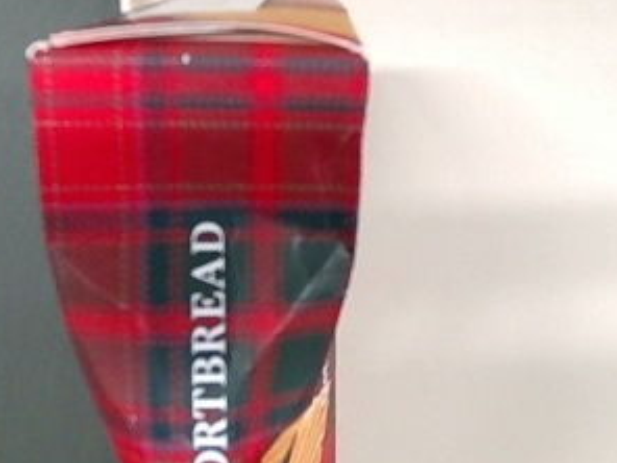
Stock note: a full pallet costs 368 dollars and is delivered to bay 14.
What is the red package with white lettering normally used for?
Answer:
Holding shortbread biscuits
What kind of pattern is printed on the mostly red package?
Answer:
A tartan plaid pattern
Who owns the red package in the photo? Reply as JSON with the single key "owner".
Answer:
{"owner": "can't tell from the photo"}
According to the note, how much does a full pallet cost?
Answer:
A full pallet costs 368 dollars.
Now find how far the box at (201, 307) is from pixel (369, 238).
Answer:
17.4 cm
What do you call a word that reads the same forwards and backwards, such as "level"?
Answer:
A word that reads the same in both directions is called a palindrome.
